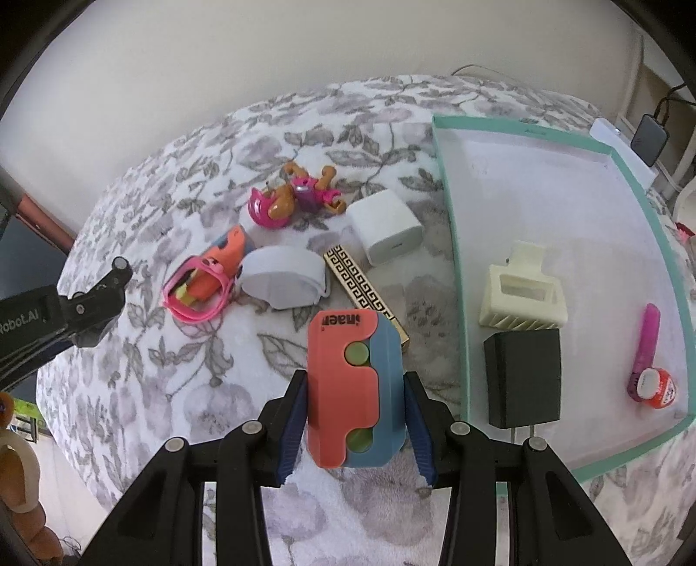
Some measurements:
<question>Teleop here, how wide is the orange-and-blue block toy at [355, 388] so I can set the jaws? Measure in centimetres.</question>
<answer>Looks like 4.1 cm.</answer>
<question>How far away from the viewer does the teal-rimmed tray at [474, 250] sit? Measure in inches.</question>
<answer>6.9 in from the camera.</answer>
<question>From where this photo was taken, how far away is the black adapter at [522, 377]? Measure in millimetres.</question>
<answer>It's 114 mm away.</answer>
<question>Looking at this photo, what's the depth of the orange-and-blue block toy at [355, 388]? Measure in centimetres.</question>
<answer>10.7 cm or so.</answer>
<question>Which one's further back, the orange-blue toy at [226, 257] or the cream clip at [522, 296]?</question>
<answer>the orange-blue toy</answer>
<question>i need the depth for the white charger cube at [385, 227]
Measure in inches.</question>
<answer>Close to 6.7 in.</answer>
